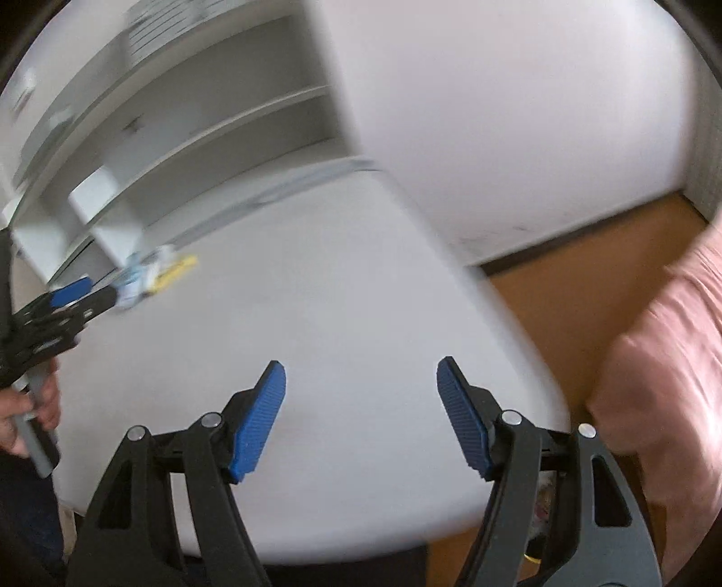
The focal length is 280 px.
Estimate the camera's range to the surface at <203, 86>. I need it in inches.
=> 13.0 in
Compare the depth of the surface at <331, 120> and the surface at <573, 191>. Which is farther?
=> the surface at <573, 191>
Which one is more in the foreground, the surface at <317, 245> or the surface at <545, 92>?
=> the surface at <317, 245>
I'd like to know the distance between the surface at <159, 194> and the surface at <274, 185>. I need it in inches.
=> 12.2 in
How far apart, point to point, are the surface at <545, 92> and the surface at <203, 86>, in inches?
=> 33.9 in
